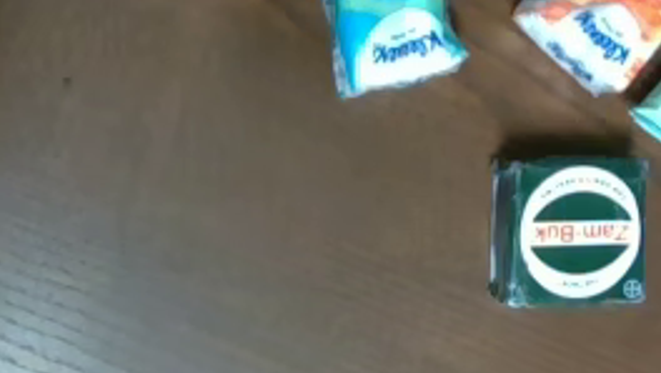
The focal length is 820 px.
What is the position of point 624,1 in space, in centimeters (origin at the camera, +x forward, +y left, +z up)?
(33.3, -12.0, 7.6)

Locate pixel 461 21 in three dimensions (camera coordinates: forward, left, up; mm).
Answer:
(355, -57, 72)

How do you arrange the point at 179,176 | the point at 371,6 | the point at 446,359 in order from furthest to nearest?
the point at 446,359 → the point at 179,176 → the point at 371,6

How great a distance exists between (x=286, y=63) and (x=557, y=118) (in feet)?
0.405

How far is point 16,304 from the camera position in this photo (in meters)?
0.326

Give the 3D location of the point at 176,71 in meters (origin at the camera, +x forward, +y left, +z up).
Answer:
(0.334, 0.063, 0.047)

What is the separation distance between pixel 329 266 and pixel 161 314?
0.073 m

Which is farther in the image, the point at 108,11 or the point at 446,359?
the point at 446,359

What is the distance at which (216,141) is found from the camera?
338 millimetres

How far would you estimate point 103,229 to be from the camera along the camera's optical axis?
33.1 centimetres

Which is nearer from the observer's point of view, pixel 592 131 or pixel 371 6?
pixel 371 6

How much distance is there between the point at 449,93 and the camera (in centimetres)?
35.5

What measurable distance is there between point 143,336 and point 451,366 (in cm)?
13.5

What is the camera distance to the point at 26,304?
1.073ft

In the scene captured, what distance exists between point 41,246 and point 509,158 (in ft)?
0.663

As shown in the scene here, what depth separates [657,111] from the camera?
0.345 metres

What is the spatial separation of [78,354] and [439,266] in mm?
157

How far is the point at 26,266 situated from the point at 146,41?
103 millimetres

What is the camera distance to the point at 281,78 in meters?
0.342

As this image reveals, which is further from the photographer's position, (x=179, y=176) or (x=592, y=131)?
(x=592, y=131)

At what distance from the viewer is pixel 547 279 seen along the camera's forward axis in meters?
0.340

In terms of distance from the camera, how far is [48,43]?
12.79 inches

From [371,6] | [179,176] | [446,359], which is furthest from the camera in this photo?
[446,359]
